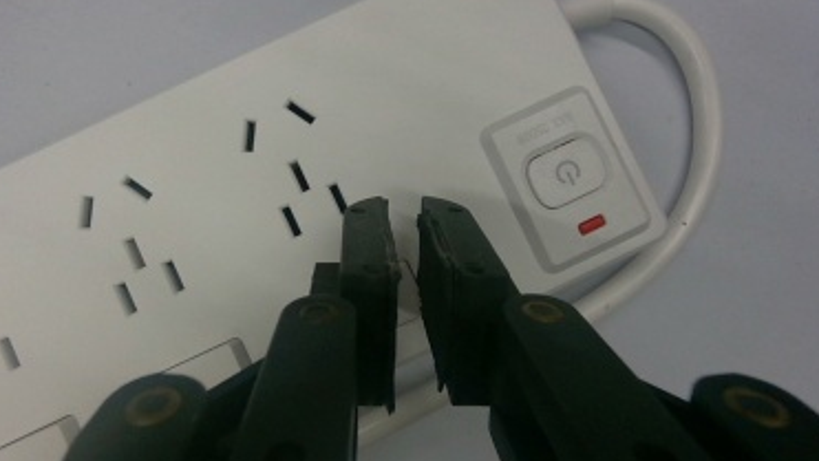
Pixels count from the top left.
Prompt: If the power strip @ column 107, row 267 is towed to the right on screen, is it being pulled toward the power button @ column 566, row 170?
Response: yes

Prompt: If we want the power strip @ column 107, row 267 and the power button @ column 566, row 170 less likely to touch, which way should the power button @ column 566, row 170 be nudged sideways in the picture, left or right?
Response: right

